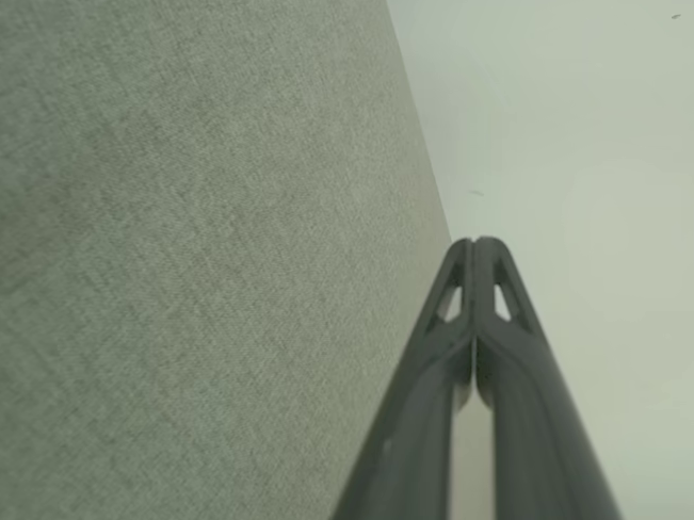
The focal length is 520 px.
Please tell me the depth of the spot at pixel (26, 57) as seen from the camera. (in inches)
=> 6.1 inches
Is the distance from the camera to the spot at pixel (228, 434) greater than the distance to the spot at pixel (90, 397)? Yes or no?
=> Yes
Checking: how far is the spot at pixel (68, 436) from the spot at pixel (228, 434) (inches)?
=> 2.5 inches
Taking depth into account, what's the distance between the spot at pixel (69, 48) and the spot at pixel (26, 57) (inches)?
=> 0.6 inches
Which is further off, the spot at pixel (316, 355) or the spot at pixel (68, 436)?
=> The spot at pixel (316, 355)
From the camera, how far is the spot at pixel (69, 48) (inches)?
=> 6.6 inches
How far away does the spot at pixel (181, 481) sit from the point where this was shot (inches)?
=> 7.6 inches
